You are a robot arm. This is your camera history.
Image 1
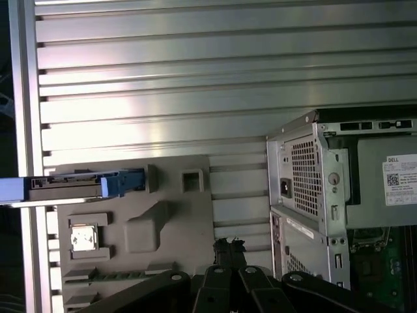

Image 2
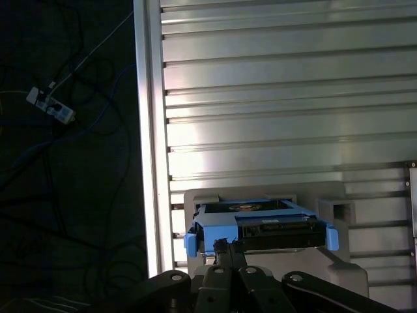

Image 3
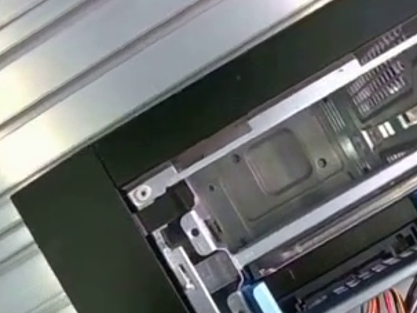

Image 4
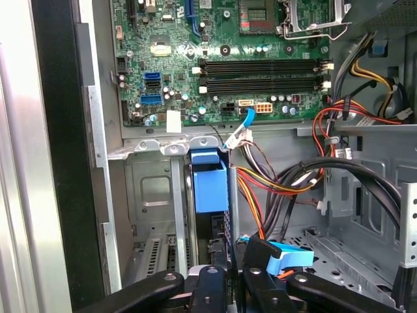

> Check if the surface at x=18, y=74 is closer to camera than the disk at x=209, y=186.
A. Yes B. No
B
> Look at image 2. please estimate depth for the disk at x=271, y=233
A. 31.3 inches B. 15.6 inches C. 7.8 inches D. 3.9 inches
C
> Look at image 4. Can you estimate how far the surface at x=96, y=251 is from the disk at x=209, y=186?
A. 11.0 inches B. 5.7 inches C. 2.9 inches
C
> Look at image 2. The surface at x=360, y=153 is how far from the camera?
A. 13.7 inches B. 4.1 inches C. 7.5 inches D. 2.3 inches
A
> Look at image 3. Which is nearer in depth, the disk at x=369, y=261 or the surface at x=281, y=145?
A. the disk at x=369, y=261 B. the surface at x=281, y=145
A
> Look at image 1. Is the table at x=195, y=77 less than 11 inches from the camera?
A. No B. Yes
A
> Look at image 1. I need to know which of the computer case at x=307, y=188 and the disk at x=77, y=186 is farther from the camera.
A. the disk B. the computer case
B
